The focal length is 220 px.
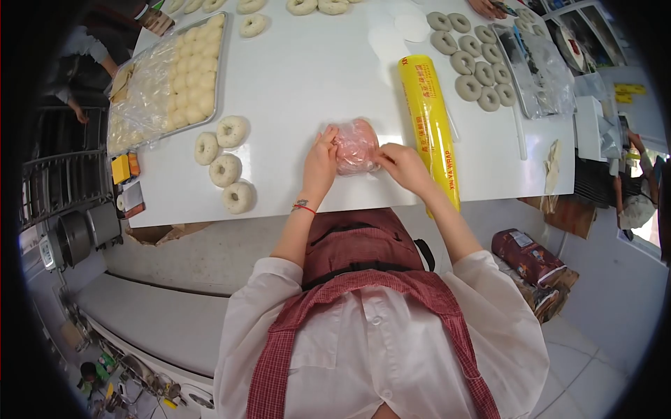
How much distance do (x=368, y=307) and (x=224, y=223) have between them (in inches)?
53.49

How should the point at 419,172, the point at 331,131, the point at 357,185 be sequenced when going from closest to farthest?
the point at 419,172
the point at 331,131
the point at 357,185

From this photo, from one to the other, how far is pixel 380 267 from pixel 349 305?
6.05 inches

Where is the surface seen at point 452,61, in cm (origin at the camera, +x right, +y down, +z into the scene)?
(31.5, -45.1, 46.8)

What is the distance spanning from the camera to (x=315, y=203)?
17.34 inches

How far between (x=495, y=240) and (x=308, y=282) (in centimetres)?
172.5

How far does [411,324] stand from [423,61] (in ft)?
1.740

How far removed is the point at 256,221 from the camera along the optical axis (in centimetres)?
131.9

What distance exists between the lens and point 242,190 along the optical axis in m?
0.500

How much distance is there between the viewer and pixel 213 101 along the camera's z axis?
43.5 cm

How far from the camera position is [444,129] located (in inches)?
17.83

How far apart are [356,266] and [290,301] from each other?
0.140m

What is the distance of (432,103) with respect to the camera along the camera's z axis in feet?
1.397

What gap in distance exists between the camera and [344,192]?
1.874 feet

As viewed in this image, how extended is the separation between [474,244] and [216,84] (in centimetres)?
71.9

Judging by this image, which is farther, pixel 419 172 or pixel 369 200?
pixel 369 200

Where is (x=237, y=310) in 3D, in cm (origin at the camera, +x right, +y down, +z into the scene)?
(-16.5, 14.8, 26.9)

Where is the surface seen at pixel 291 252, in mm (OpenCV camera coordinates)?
(-103, 73, 380)

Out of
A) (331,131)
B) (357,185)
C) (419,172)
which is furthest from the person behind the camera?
(357,185)

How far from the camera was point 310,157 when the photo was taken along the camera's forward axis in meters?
0.426

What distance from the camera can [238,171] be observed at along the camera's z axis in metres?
0.510

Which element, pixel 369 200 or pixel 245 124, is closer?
pixel 245 124
